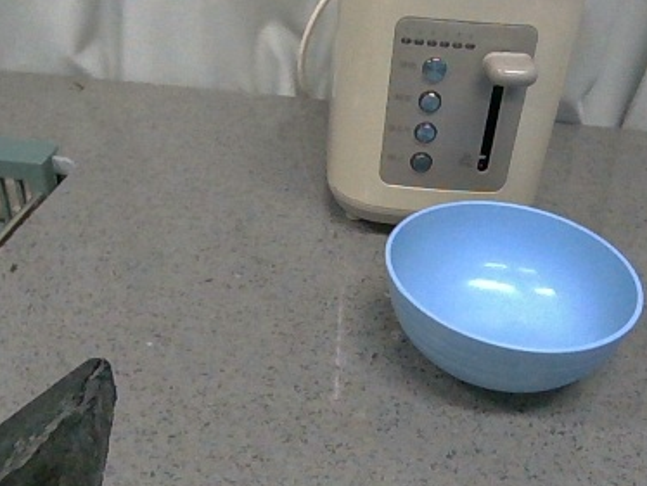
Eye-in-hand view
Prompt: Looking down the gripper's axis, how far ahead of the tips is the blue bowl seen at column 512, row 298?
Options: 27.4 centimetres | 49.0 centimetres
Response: 27.4 centimetres

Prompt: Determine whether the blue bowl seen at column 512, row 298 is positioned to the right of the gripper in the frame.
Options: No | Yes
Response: Yes

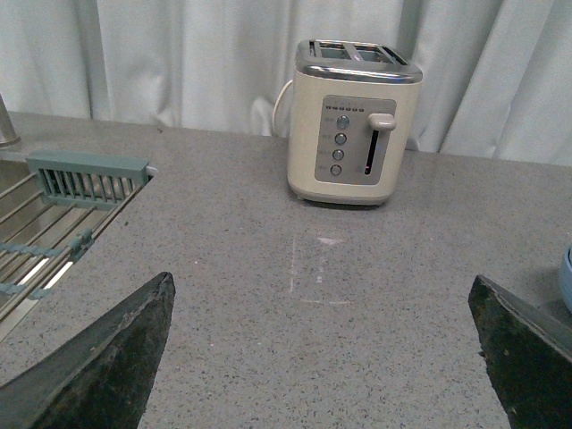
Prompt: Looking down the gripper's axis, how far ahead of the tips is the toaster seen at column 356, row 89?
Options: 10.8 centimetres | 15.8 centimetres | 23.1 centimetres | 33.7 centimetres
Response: 33.7 centimetres

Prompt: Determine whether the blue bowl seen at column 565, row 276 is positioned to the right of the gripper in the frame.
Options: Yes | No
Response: Yes

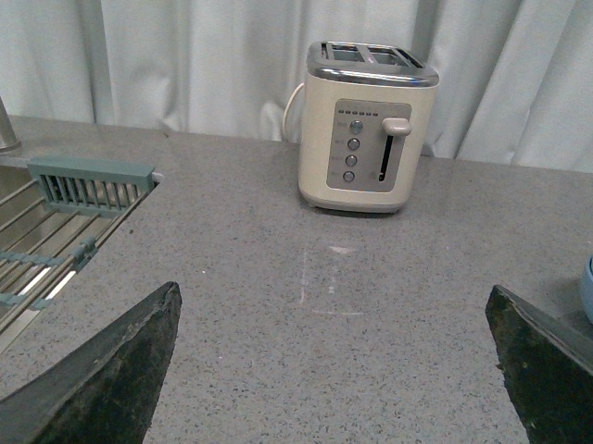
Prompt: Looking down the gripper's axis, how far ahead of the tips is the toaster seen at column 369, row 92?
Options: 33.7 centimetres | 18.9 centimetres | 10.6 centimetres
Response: 33.7 centimetres

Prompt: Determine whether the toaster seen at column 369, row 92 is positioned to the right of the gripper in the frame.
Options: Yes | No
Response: Yes

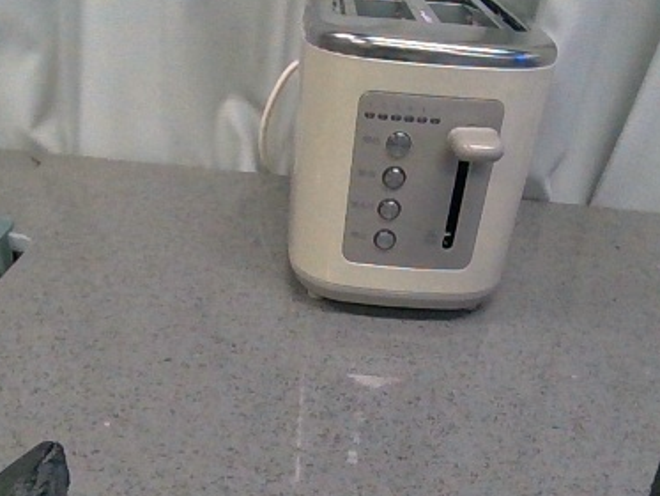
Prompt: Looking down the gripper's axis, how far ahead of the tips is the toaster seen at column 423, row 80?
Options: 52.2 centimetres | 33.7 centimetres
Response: 33.7 centimetres

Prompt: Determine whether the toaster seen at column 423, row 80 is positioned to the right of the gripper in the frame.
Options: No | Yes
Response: Yes

